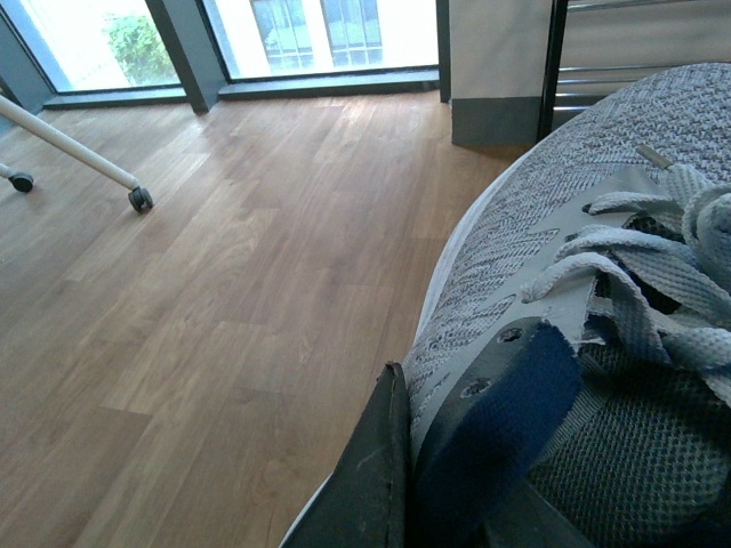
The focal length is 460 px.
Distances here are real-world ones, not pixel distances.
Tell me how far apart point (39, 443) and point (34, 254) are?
2.009 feet

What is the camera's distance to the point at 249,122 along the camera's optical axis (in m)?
1.44

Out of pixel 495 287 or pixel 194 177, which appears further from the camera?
pixel 194 177

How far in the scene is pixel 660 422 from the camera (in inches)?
3.35

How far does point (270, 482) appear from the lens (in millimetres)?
591

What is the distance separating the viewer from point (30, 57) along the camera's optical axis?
163.5 cm

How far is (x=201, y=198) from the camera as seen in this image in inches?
45.27

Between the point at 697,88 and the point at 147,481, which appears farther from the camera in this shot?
the point at 147,481

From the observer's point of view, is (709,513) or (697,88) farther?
(697,88)

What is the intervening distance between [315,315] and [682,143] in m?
0.69

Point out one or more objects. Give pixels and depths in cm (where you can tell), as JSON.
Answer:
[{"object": "brown wooden floor", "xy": [229, 297], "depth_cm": 85.6}, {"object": "grey mesh lace-up sneaker", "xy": [593, 297]}]

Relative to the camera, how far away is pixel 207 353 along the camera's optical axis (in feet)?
2.52

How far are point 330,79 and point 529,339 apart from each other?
5.135ft

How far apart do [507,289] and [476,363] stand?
0.03 meters

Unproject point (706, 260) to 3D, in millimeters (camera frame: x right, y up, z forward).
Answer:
(65, 4, 86)

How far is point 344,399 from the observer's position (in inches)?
25.86

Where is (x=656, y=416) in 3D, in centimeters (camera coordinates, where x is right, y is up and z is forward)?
(5.5, -2.6, 8.6)

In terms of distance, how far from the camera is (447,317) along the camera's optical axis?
108 millimetres
